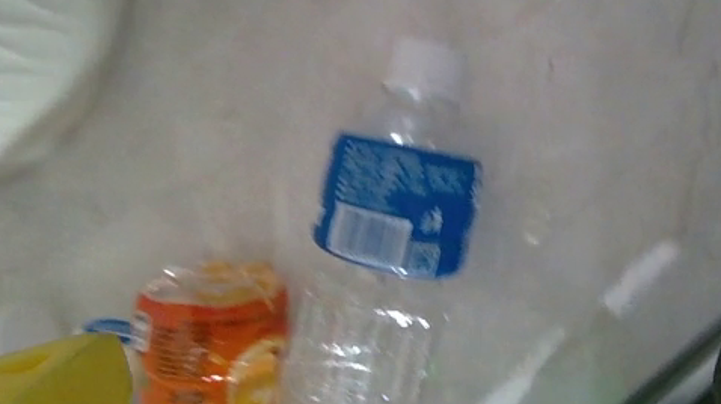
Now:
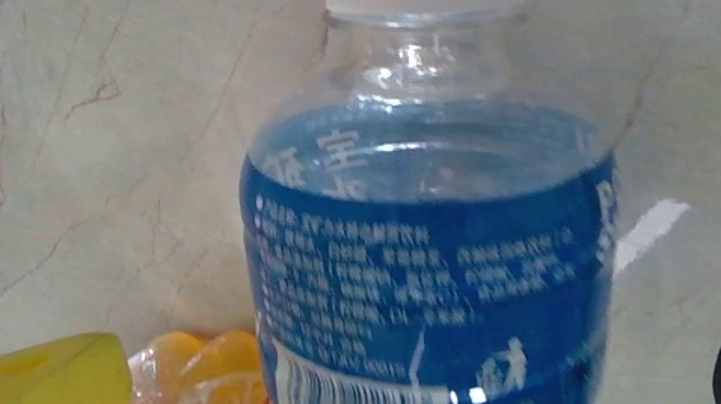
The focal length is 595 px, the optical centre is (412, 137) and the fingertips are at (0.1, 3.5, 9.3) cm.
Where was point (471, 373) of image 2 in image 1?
[420, 215]
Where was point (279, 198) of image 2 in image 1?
[359, 139]
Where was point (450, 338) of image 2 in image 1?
[417, 200]
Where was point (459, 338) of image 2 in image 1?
[420, 200]
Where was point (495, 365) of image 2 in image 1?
[429, 215]
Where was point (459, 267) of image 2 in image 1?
[426, 171]
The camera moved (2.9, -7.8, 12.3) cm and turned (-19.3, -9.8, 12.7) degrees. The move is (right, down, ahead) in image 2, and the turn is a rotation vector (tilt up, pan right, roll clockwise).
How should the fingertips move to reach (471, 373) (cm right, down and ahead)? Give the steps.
In image 1: (420, 215)
Lens distortion: small
With the camera's turn undone = (420, 215) rotated by (19.3, 9.8, -12.7) degrees = (519, -2)
Shift in y = -2 − 373 = -375 px
Pixels from centre = -2 − 137 = -139 px
Depth = (focal length × move down − pixels from centre × move ahead) ÷ shift = (595 × (-7.8) − (-139) × 12.3) ÷ (-375) = (-4641 − (-1709.7)) ÷ (-375) = -2931.3 ÷ (-375) = 7.8 cm
Right of the camera = (x − centre x) × depth ÷ focal length = (471 − 412) × 7.8 ÷ 595 = 0.8 cm
Down from the camera = (y − centre y) × depth ÷ focal length = (373 − 137) × 7.8 ÷ 595 = 3.1 cm
From the fingertips = (right, down, depth) − fingertips = (0.8, 3.1, 7.8) − (0.1, 3.5, 9.3) = (0.7, -0.4, -1.5) cm
Between the fingers? yes
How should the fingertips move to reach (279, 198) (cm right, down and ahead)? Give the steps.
In image 1: (359, 139)
Lens distortion: small
With the camera's turn undone = (359, 139) rotated by (19.3, 9.8, -12.7) degrees = (440, -67)
Shift in y = -67 − 198 = -265 px
Pixels from centre = -67 − 137 = -204 px
Depth = (focal length × move down − pixels from centre × move ahead) ÷ shift = (595 × (-7.8) − (-204) × 12.3) ÷ (-265) = (-4641 − (-2509.2)) ÷ (-265) = -2131.8 ÷ (-265) = 8.0 cm
Right of the camera = (x − centre x) × depth ÷ focal length = (279 − 412) × 8.0 ÷ 595 = -1.8 cm
Down from the camera = (y − centre y) × depth ÷ focal length = (198 − 137) × 8.0 ÷ 595 = 0.8 cm
From the fingertips = (right, down, depth) − fingertips = (-1.8, 0.8, 8.0) − (0.1, 3.5, 9.3) = (-1.9, -2.7, -1.3) cm
Between the fingers? no
